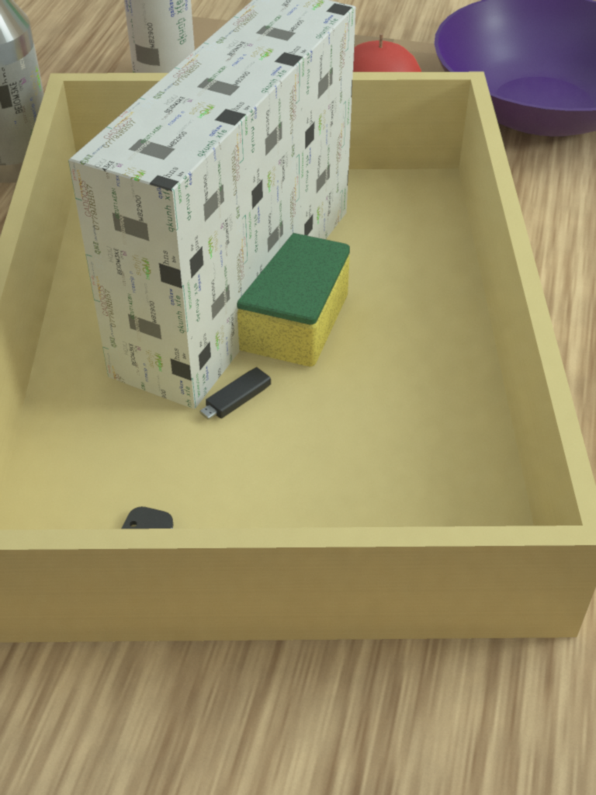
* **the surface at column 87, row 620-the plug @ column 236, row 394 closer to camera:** surface at column 87, row 620
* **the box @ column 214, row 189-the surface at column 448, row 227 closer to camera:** box @ column 214, row 189
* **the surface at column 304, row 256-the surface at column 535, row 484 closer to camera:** surface at column 535, row 484
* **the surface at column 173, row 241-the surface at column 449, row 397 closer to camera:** surface at column 173, row 241
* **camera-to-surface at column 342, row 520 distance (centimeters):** 53.7
